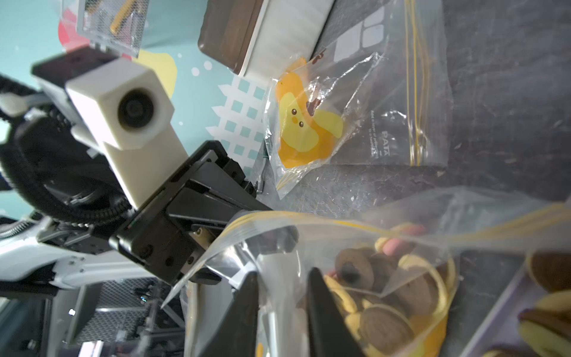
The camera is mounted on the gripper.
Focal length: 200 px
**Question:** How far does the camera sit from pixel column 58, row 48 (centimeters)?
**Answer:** approximately 42.1 centimeters

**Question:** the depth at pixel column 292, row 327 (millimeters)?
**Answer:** approximately 80 millimeters

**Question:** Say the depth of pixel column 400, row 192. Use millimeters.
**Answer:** approximately 201 millimeters

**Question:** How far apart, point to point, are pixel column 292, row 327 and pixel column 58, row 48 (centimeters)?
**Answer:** approximately 65.7 centimeters

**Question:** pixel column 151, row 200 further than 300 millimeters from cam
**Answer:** no

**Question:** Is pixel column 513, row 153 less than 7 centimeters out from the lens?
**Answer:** no

